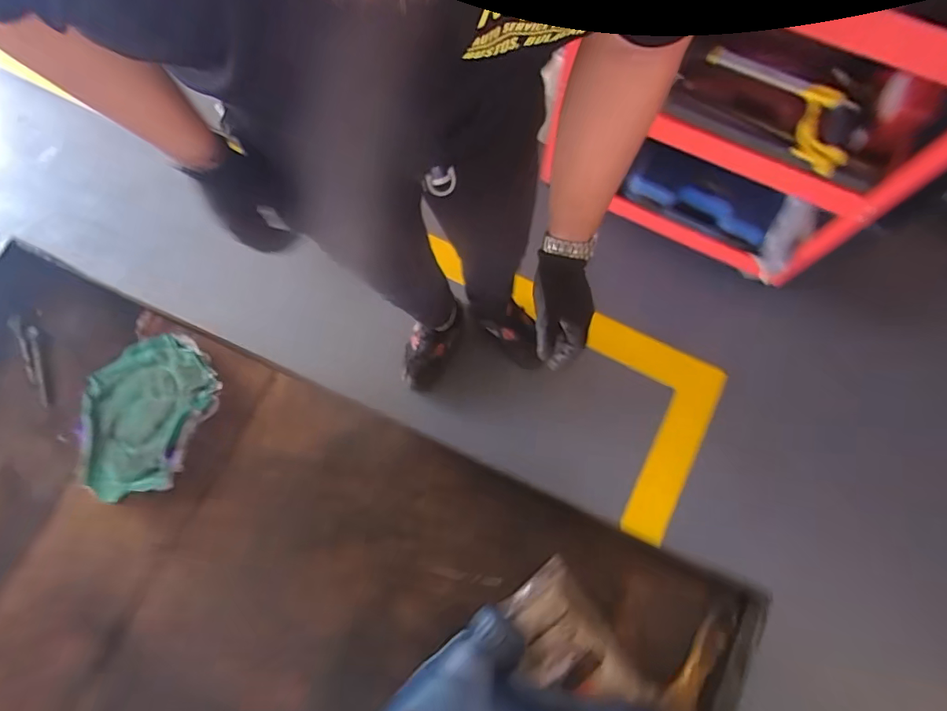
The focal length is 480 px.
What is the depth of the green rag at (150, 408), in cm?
45.3
